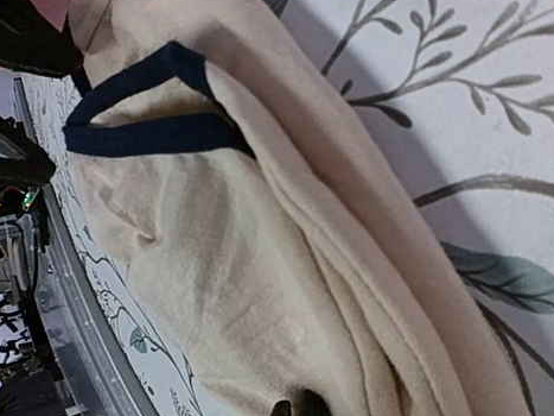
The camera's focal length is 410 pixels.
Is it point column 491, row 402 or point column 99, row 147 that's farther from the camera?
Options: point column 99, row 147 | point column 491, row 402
point column 99, row 147
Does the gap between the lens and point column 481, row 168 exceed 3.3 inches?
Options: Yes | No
No
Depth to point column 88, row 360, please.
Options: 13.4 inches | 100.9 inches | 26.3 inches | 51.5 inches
13.4 inches
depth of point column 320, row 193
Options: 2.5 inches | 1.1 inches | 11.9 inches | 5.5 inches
2.5 inches
